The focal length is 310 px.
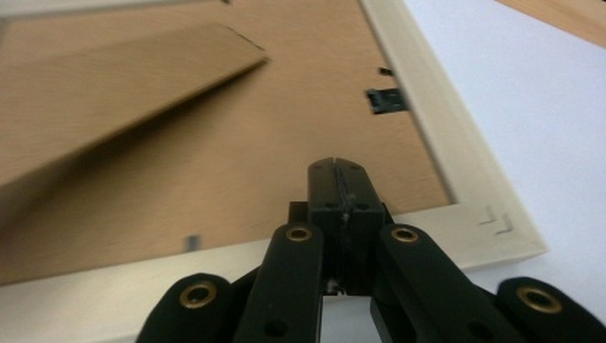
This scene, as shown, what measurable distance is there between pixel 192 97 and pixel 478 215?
0.143m

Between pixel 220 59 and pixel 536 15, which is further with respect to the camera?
pixel 536 15

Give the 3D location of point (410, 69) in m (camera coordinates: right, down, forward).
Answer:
(0.061, -0.057, 0.173)

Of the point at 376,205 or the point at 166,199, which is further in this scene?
the point at 166,199

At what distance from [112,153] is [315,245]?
11.6 centimetres

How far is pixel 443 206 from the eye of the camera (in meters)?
0.116

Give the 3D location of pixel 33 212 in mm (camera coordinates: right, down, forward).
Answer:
(-103, 16, 118)

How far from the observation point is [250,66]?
0.562ft

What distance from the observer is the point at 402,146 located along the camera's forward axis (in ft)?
0.468

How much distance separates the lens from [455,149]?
0.452 feet

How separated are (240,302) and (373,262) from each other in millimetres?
35

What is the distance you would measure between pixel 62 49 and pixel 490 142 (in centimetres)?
23.6

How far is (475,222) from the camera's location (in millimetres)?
109

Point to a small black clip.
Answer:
[386,100]

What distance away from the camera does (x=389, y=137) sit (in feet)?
0.484

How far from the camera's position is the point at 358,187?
88 mm

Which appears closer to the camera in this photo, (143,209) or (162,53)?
(143,209)

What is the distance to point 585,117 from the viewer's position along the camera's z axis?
16.0cm
